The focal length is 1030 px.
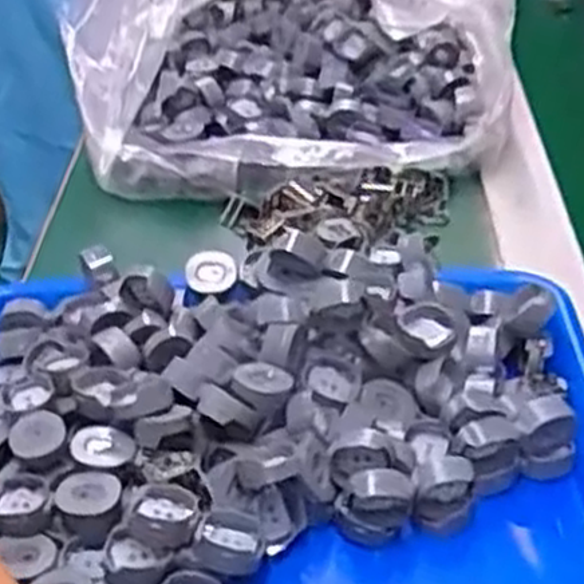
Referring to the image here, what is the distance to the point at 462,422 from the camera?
18.36 inches

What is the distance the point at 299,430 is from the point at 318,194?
9.06 inches

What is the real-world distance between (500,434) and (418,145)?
265mm

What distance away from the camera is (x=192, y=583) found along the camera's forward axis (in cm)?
42.1

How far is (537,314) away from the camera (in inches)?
20.53

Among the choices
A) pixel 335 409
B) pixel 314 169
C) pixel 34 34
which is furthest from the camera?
pixel 34 34

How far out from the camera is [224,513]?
43.4 centimetres

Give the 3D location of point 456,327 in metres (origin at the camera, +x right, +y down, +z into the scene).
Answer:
(0.082, 0.018, 0.517)

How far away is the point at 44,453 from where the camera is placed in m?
0.45

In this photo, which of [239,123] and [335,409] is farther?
[239,123]

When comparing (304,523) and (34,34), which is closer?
(304,523)

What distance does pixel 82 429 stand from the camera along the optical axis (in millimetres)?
468

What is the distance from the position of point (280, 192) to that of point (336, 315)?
17.8 cm

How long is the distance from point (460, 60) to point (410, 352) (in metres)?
0.31

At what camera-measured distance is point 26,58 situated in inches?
47.90

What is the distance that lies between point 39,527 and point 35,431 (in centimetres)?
4.3

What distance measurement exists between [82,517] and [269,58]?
0.43 m

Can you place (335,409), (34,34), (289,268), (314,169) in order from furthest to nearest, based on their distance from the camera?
1. (34,34)
2. (314,169)
3. (289,268)
4. (335,409)

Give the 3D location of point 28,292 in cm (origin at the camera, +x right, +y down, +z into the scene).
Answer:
(-14.7, 0.1, 57.5)

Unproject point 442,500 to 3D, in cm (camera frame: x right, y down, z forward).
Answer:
(6.6, 9.1, 44.9)

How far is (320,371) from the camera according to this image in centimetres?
50.2

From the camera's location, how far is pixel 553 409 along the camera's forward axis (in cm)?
46.9

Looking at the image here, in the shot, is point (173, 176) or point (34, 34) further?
point (34, 34)
